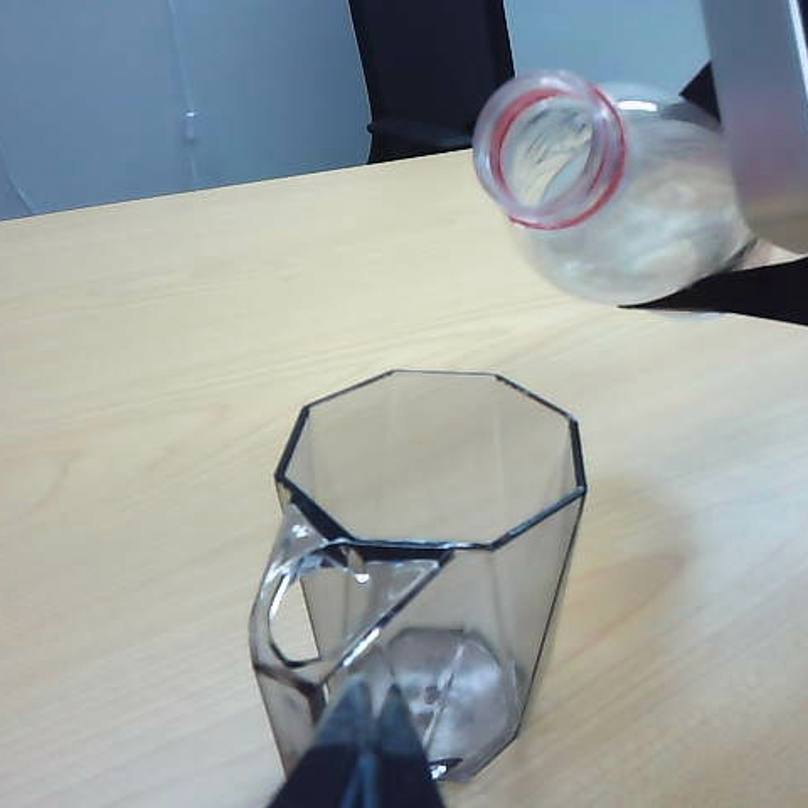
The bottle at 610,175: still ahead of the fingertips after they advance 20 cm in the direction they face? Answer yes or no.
no

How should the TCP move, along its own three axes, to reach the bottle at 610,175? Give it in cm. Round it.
4 cm to the right; 4 cm up; 11 cm forward

